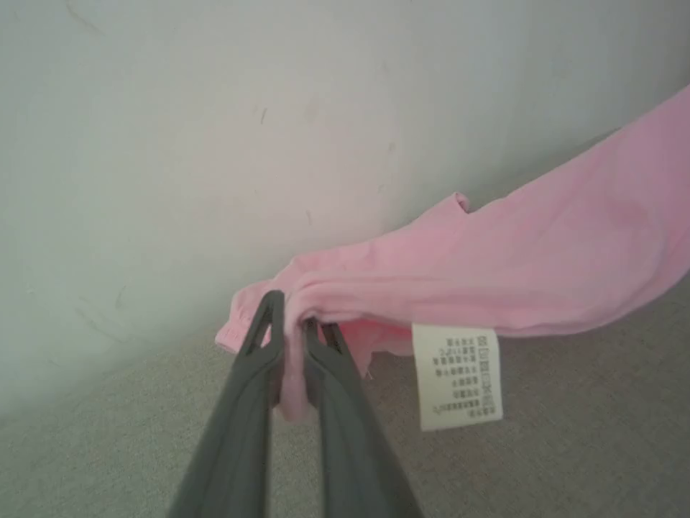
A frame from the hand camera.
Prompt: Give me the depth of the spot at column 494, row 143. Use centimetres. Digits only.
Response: 45.5

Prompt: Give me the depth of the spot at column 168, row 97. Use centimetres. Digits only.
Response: 22.8

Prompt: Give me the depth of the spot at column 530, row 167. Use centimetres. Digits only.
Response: 51.9

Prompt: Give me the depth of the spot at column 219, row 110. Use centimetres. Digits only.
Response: 25.2

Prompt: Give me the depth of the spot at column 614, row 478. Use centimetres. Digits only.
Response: 17.7

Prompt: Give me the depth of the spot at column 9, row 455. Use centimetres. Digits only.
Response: 22.6

